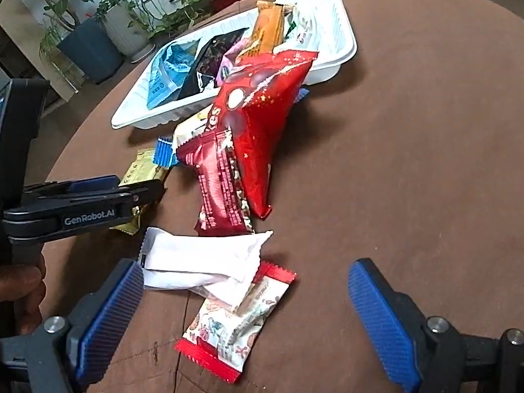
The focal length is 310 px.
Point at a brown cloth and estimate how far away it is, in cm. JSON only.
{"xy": [456, 157], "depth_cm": 15.0}
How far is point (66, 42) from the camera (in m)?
2.266
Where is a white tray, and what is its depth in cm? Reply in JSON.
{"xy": [339, 46], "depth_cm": 23.4}
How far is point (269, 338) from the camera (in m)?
0.141
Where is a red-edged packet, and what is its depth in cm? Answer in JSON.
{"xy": [253, 103], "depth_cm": 18.7}
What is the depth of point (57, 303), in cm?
23.3
